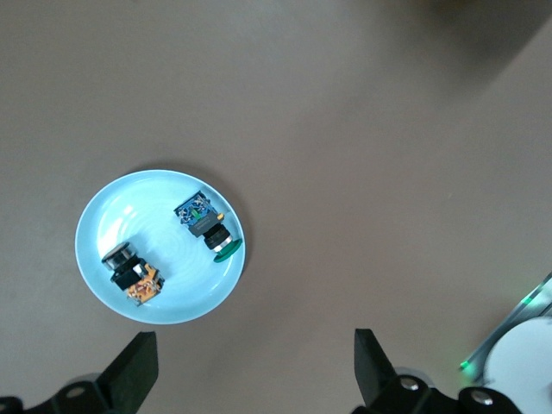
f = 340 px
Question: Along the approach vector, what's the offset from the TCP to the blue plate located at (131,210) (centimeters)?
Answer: Around 21.8 cm to go.

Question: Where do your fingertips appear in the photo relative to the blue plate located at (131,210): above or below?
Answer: In the photo, the fingertips are below the blue plate located at (131,210).

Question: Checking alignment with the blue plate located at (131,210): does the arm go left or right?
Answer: That's left.

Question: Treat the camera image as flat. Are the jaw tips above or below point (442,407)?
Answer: In the camera image, the jaw tips are above point (442,407).

